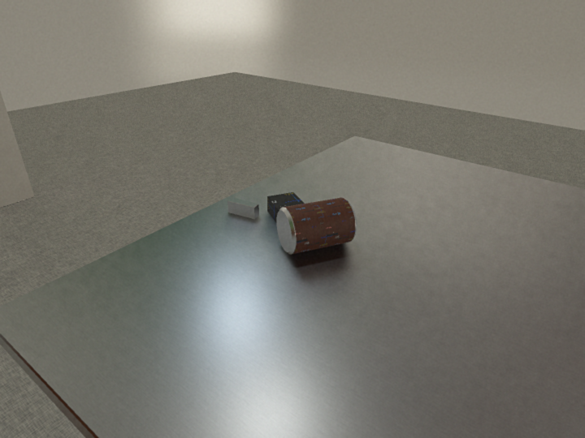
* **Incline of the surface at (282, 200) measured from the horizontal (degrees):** 0
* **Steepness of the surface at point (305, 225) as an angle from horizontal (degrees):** 52
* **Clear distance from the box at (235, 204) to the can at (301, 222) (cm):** 7.8
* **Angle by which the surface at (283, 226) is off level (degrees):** 90
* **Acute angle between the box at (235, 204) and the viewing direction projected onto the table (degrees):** 66
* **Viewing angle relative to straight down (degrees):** 61
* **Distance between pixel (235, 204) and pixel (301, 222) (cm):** 18.2
